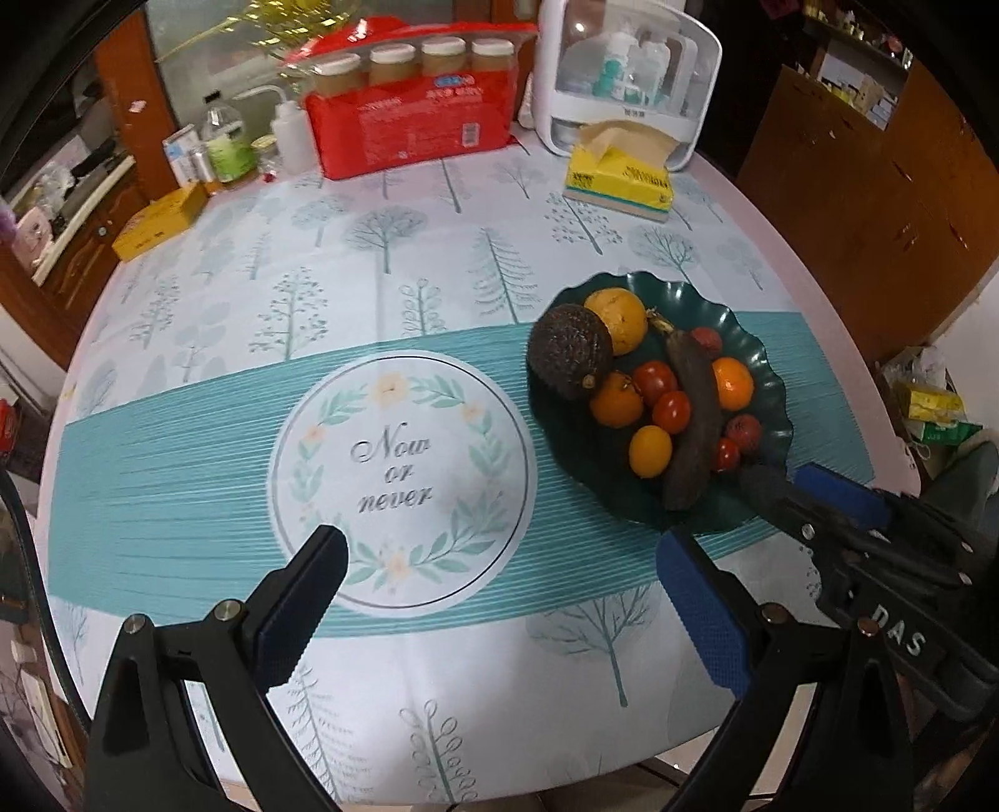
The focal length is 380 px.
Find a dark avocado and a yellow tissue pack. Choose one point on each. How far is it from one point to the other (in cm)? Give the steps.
Dark avocado: pixel (570, 348), depth ≈ 23.5 cm
Yellow tissue pack: pixel (619, 159), depth ≈ 37.0 cm
Gap in the image plane ≈ 29.2 cm
Depth gap = 37.0 - 23.5 = 13.5 cm
Distance = √(gap in the image plane² + depth gap²) = √(29.2² + 13.5²) = 32.2 cm
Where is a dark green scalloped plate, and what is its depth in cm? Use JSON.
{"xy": [591, 452], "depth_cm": 26.2}
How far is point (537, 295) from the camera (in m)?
0.341
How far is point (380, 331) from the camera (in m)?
0.316
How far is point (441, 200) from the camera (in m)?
0.407
